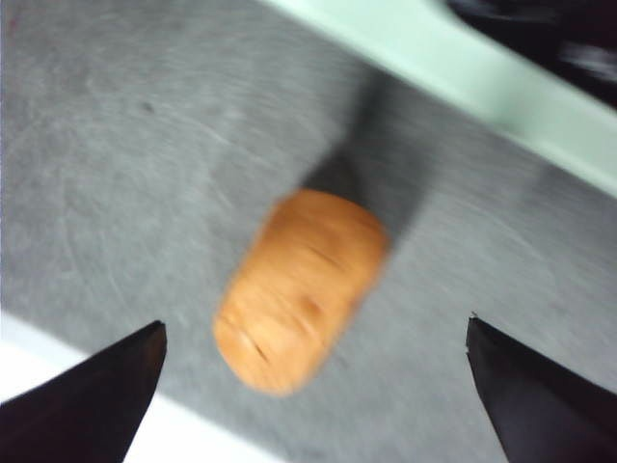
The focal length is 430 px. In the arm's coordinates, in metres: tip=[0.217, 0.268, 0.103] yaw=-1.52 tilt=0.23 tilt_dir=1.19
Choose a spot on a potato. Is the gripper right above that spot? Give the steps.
Potato: at (300, 287)
Spot straight below the gripper: (336, 291)
Error right in the image ≈ -0.012 m
Error up in the image ≈ 0.001 m
Image right, in the arm's axes = (cos(yaw), sin(yaw)) = (cos(-1.52), sin(-1.52)) = (0.051, -0.999)
Image up, in the arm's axes = (-sin(yaw), cos(yaw)) = (0.999, 0.051)
Move = error right × image right + error up × image up = -0.012 × (0.051, -0.999) + 0.001 × (0.999, 0.051) = (0.000, 0.012) m
Goal = tip + move = (0.217, 0.268) + (0.000, 0.012) = (0.217, 0.280) m
Length of the move = √(0.000² + 0.012²) = 0.012 m
Lined up (within 0.02 m)? 0.012 < 0.02, so yes
